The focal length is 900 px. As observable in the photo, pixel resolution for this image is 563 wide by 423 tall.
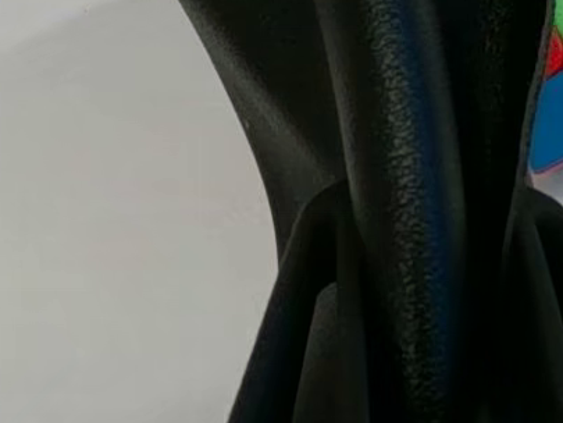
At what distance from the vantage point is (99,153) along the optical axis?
0.30 meters

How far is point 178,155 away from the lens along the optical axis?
0.942 ft

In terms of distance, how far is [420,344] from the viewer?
0.10m

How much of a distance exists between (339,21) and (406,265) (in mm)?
27

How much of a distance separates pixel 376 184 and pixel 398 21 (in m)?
0.02

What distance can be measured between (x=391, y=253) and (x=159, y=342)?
20.4 cm

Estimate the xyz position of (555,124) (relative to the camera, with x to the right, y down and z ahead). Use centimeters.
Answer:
(6.0, -1.9, 19.2)

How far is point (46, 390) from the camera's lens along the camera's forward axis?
307 mm

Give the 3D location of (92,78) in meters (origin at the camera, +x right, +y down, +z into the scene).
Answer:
(-0.060, -0.042, 0.297)

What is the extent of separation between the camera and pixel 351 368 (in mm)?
90

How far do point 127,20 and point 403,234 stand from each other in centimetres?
21.4

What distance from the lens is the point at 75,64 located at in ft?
0.98

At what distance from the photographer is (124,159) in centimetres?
29.4

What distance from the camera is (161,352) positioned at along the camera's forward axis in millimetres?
292

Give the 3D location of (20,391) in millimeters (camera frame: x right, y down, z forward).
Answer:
(-88, 61, 311)

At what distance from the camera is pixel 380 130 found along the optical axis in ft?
0.32
